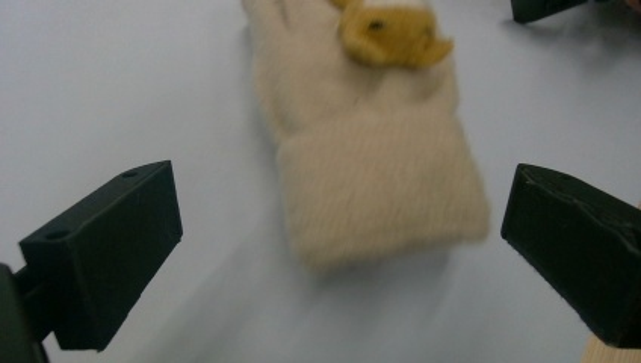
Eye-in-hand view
Tell me the distance from the viewpoint to the cuff at (381, 189). (in cm) No need to be exact.

It's 12 centimeters away.

Need the farther of the spot at (47, 112) and the spot at (368, 144) from the camera.

The spot at (47, 112) is farther.

What's the depth to the spot at (576, 215)? (in cm) No need to be exact.

It's roughly 6 centimeters from the lens.

Can you measure the spot at (368, 144) to the cuff at (381, 189)? (in cm) No need to be exact.

roughly 2 centimeters

Distance from camera to the spot at (375, 233): does it exceed 20 centimeters? Answer yes or no.

No

distance from camera to the spot at (209, 73)? (in cm) No need to be exact.

Around 18 centimeters.

In three-dimensional space, how far apart are the spot at (443, 93) and the spot at (375, 233)? (in cm) No need to be exact.

roughly 7 centimeters

